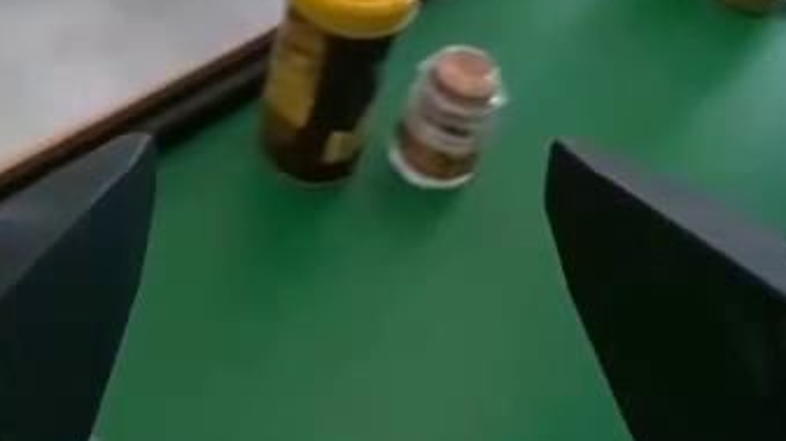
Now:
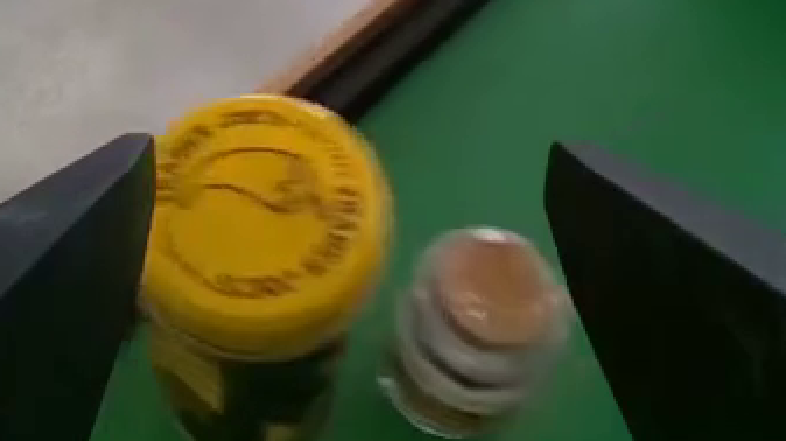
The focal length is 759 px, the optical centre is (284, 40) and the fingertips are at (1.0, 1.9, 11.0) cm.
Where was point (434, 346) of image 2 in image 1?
[430, 103]
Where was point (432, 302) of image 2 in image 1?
[430, 79]
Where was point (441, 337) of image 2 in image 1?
[434, 96]
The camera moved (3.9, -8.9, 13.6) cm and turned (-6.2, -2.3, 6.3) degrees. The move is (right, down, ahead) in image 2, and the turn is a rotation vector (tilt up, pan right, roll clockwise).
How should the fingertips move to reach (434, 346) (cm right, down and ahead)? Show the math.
Match in image 1: (430, 103)
Lens distortion: small
Corrected for the turn = (430, 103) rotated by (6.2, 2.3, -6.3) degrees = (463, 3)
Parallax in y = 3 - 346 = -343 px
Pixels from centre = 3 - 40 = -37 px
Depth = (focal length × move down - pixels from centre × move ahead) / parallax = (759 × (-8.9) - (-37) × 13.6) / (-343) = (-6755.1 - (-503.2)) / (-343) = -6251.9 / (-343) = 18.2 cm
Right of the camera = (x - centre x) × depth / focal length = (434 - 284) × 18.2 / 759 = 3.6 cm
Down from the camera = (y - centre y) × depth / focal length = (346 - 40) × 18.2 / 759 = 7.3 cm
From the fingertips = (right, down, depth) - fingertips = (3.6, 7.3, 18.2) - (1.0, 1.9, 11.0) = (2.6, 5.4, 7.2) cm
Between the fingers? no
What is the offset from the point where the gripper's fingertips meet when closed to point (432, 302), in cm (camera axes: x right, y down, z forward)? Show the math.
Match in image 1: (430, 79)
Lens distortion: small
Corrected for the turn = (430, 79) rotated by (6.2, 2.3, -6.3) degrees = (461, -21)
Parallax in y = -21 - 302 = -323 px
Pixels from centre = -21 - 40 = -61 px
Depth = (focal length × move down - pixels from centre × move ahead) / parallax = (759 × (-8.9) - (-61) × 13.6) / (-323) = (-6755.1 - (-829.6)) / (-323) = -5925.5 / (-323) = 18.3 cm
Right of the camera = (x - centre x) × depth / focal length = (432 - 284) × 18.3 / 759 = 3.6 cm
Down from the camera = (y - centre y) × depth / focal length = (302 - 40) × 18.3 / 759 = 6.3 cm
From the fingertips = (right, down, depth) - fingertips = (3.6, 6.3, 18.3) - (1.0, 1.9, 11.0) = (2.6, 4.4, 7.3) cm
Between the fingers? no
